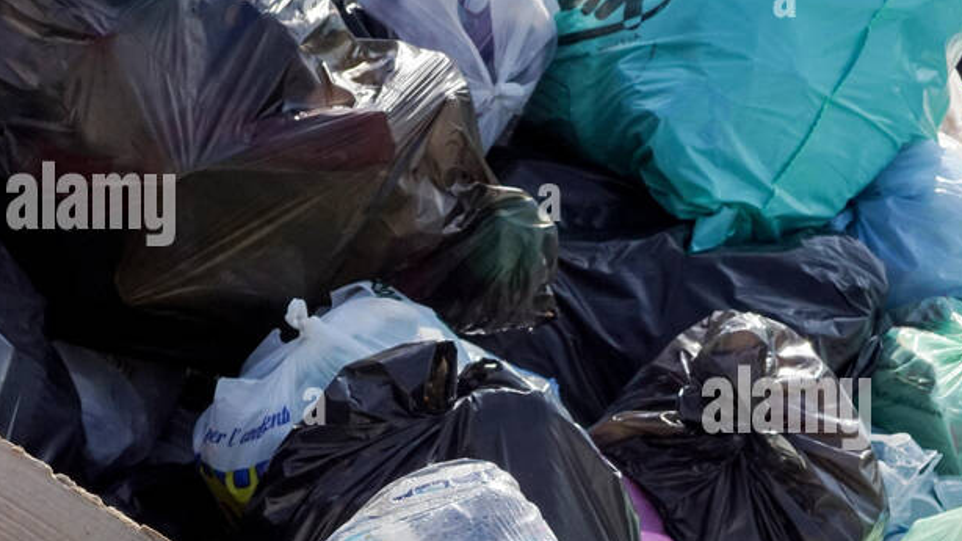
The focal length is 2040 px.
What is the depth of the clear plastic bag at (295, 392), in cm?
261.7
